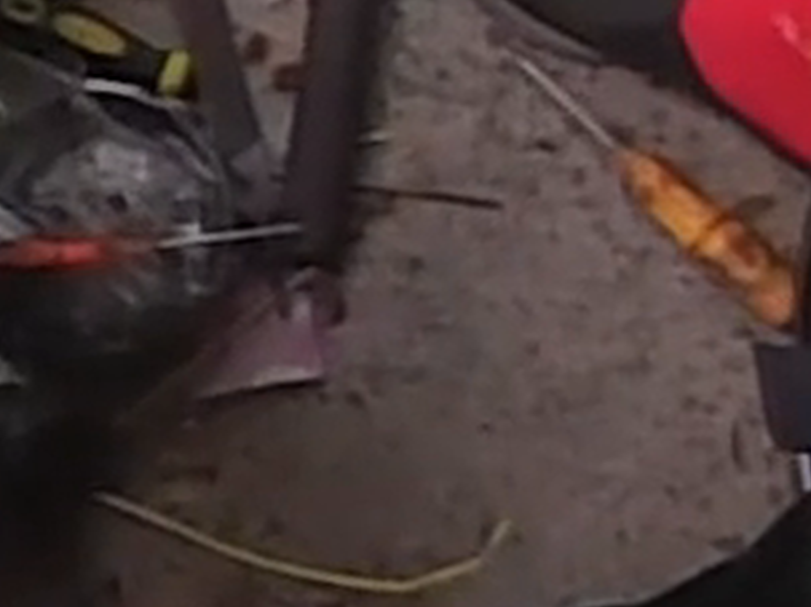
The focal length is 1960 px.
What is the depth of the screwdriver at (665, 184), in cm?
93.7
